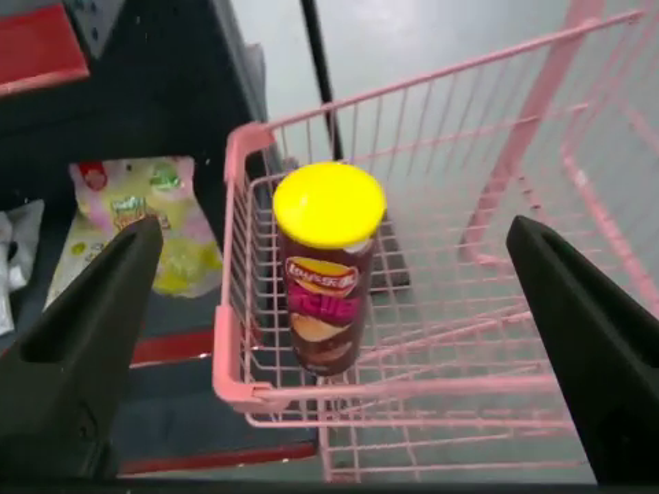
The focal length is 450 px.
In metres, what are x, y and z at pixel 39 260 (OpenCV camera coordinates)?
(-0.480, 0.022, 0.708)

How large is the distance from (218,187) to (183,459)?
549 mm

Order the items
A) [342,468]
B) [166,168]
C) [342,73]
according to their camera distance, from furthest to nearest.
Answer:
1. [342,73]
2. [342,468]
3. [166,168]

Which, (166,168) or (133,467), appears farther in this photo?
(133,467)

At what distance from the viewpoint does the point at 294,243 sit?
275mm

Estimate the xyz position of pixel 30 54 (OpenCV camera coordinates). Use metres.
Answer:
(-0.194, -0.125, 0.277)

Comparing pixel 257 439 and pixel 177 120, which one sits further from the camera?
pixel 257 439

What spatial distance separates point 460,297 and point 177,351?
699 mm

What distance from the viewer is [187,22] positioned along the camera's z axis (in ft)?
1.839

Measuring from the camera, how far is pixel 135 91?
0.622 m

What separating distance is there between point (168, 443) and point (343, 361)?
0.670 meters

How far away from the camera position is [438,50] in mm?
1844

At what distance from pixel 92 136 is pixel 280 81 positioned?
3.897ft

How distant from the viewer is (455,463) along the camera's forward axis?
875 millimetres

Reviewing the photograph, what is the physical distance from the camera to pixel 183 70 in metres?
0.607

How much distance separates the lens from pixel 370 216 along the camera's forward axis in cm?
27.0

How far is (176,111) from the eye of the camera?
0.653m

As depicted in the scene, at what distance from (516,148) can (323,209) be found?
0.430m

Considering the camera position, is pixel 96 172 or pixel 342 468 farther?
pixel 342 468

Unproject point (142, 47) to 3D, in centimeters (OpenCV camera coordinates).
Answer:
(-24.9, -26.4, 57.7)

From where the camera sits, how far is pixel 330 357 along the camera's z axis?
15.29 inches

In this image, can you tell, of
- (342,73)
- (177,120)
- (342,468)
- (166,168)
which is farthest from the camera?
(342,73)

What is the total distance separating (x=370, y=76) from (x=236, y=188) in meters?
1.531
